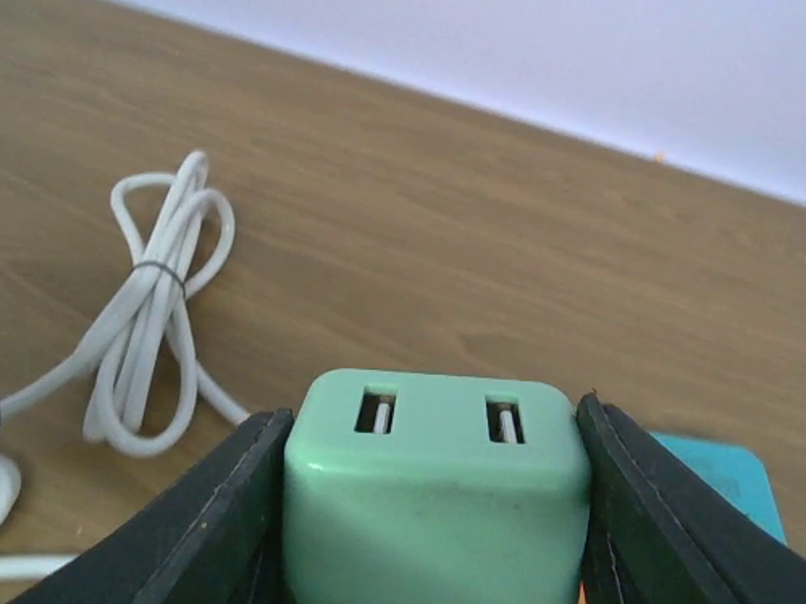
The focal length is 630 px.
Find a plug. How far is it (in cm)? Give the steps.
Pixel: (436, 491)
Endpoints: (283, 491), (588, 491)
Apparent size = 588 - 283 = 305 px
Physical size ≈ 3.8 cm
Depth = focal length × physical size / apparent size = 630 × 3.8 / 305 = 7.8 cm
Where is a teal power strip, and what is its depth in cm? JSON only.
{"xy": [730, 469], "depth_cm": 25.7}
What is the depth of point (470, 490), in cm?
7.7
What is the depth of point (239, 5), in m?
0.576
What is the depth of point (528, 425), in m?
0.087
